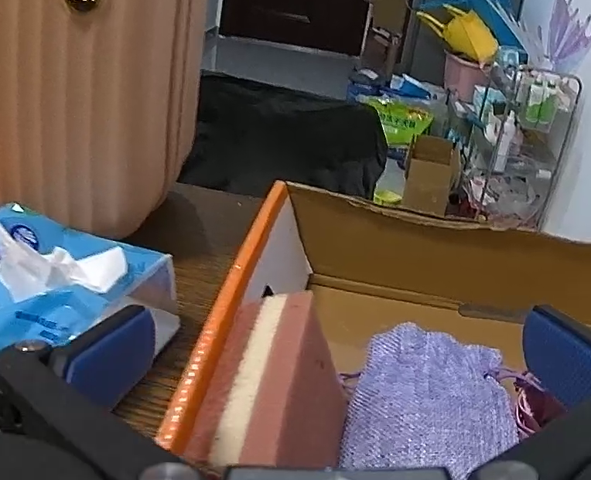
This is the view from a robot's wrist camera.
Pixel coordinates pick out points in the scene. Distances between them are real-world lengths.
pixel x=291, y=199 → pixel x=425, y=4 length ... 256.1 cm
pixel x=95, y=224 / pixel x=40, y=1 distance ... 14.8 cm
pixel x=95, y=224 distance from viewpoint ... 37.0 cm
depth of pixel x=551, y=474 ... 6.2 cm
